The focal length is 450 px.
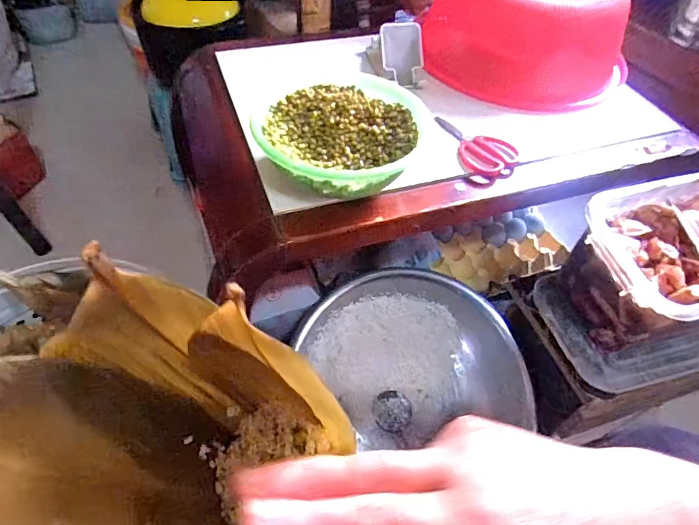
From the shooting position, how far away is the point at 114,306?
14.2 centimetres

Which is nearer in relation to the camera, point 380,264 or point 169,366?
point 169,366

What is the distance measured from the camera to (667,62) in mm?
1198

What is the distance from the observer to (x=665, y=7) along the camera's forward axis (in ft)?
4.158

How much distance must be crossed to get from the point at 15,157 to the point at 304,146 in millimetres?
870

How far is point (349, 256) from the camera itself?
0.911m

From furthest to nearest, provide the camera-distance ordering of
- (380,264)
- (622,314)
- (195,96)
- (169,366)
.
(380,264) > (195,96) > (622,314) > (169,366)

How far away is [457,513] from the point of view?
15.5 centimetres

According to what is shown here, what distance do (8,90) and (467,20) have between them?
52.66 inches

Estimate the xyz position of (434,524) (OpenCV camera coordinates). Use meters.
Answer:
(0.028, 0.088, 0.151)

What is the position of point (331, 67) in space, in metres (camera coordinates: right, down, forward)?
(-0.031, -0.333, 0.772)

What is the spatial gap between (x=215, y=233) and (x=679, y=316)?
570 millimetres

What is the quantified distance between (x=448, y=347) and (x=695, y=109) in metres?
0.991

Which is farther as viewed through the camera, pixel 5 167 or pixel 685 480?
pixel 5 167

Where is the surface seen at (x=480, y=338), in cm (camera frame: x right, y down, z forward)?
(22.5, 13.1, 77.8)

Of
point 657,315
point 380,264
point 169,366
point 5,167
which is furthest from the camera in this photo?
point 5,167

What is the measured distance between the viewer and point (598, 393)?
0.609 meters

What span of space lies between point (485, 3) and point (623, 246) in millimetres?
516

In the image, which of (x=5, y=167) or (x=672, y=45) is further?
(x=672, y=45)

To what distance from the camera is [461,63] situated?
878mm

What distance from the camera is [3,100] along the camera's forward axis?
1352 mm

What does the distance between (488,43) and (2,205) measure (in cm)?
101.8

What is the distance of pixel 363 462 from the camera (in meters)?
0.176
